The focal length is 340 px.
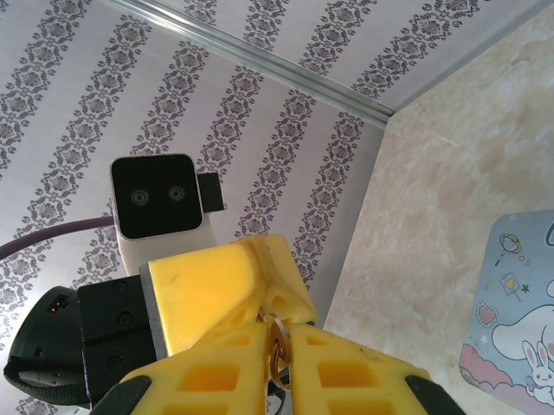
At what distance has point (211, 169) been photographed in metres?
0.754

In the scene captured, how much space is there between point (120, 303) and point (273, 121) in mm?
691

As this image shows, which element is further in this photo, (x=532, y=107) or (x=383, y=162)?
(x=383, y=162)

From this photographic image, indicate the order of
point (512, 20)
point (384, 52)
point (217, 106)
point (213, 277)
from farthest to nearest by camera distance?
point (217, 106)
point (384, 52)
point (512, 20)
point (213, 277)

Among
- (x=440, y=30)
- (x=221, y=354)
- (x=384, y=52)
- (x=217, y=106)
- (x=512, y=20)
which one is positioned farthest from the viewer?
(x=217, y=106)

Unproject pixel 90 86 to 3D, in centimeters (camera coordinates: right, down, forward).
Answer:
(-39.7, -26.4, 71.7)

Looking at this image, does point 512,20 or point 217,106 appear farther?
point 217,106

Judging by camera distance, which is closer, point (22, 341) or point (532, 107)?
point (22, 341)

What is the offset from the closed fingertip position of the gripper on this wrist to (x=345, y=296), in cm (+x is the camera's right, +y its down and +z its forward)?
(13.2, 12.9, 56.6)

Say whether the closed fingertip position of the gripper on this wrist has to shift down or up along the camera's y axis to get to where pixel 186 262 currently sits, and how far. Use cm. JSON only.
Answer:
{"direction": "up", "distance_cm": 2.0}

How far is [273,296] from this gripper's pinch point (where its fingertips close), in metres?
0.012

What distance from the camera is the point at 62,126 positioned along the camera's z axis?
69.9cm

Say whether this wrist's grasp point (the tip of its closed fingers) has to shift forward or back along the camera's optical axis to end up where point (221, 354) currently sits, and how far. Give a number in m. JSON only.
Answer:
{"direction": "back", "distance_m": 0.021}

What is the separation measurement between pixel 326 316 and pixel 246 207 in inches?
11.89

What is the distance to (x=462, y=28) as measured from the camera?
53.5cm

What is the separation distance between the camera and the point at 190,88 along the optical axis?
2.497 feet

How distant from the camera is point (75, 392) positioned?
0.709ft

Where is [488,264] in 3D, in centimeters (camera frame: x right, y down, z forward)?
(16.2, 4.1, 25.9)

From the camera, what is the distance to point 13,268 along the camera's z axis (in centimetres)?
65.9

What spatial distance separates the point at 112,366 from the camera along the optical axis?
0.463 ft

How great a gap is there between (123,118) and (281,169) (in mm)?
361

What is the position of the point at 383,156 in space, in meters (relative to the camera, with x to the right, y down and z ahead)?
(0.230, -0.118, 0.739)

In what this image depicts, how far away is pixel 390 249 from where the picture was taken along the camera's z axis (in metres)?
0.562

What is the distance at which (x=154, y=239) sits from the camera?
0.174 meters

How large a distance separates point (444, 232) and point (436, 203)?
0.056 meters

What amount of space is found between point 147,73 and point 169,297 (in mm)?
766

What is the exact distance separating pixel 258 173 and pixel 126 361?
65.0cm
